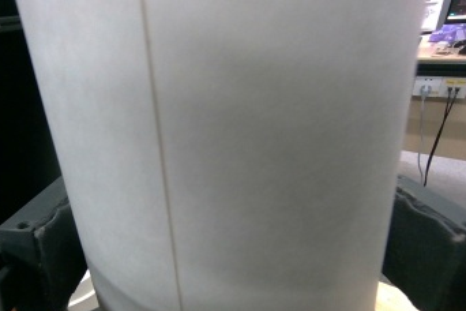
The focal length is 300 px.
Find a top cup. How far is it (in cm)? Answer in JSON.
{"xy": [222, 157], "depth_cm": 4.6}
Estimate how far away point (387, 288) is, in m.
0.413
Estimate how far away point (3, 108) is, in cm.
88.5
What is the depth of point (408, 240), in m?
0.071
